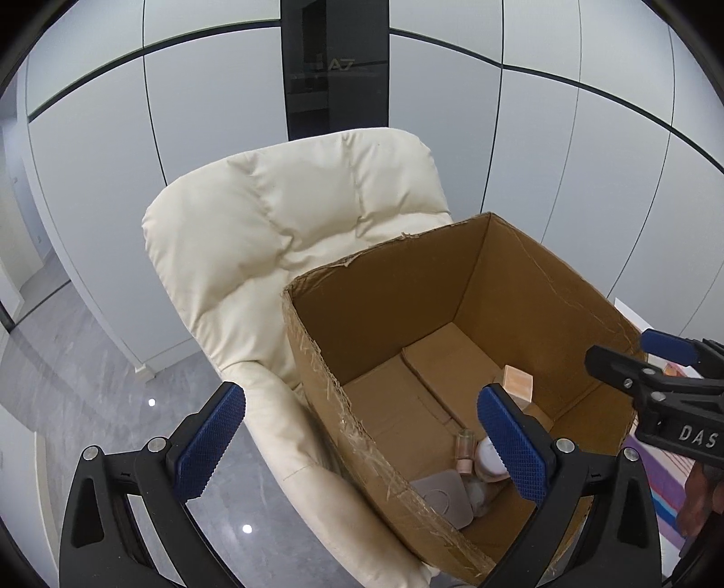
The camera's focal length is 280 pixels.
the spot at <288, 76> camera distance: 55.6 cm
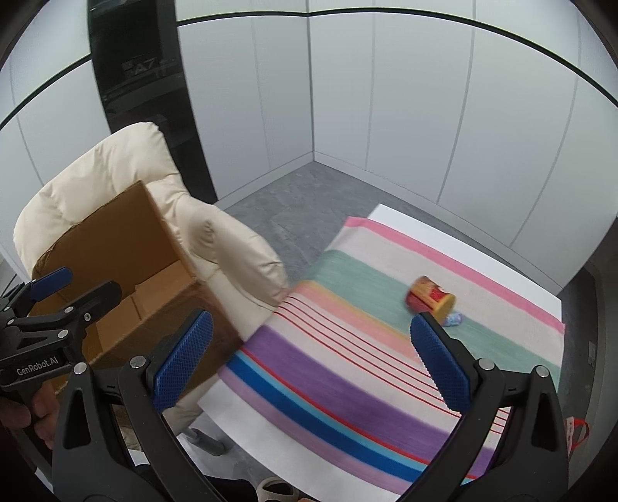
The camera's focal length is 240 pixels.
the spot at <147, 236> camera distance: 39.4 cm
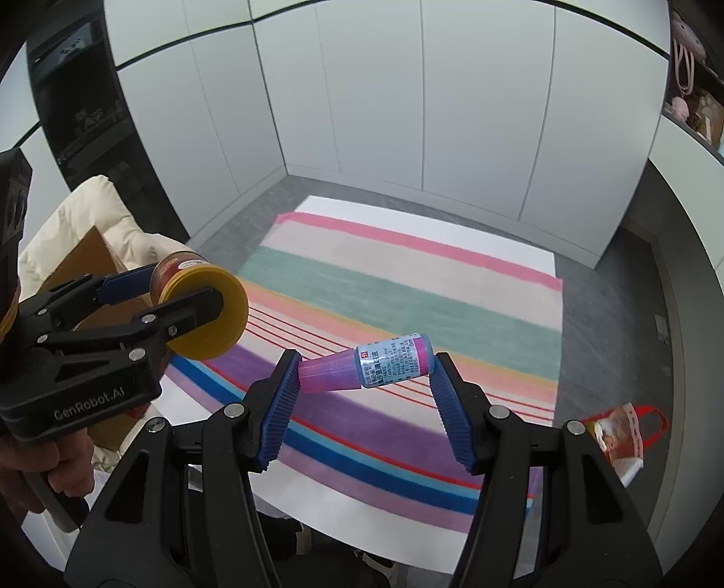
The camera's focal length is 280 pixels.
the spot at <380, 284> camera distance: 43.5 cm
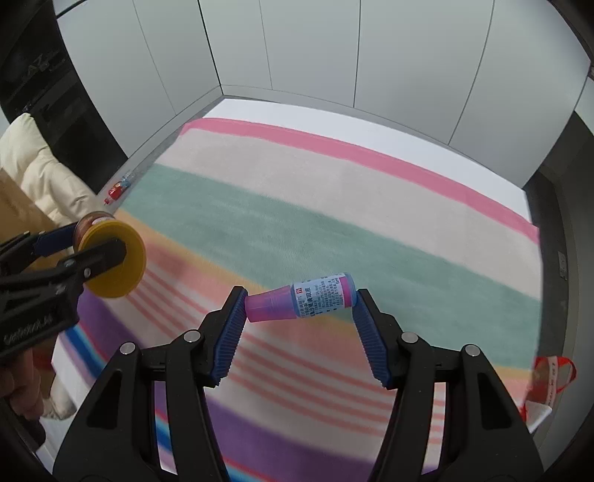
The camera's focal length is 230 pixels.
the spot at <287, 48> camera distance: 80.2 cm
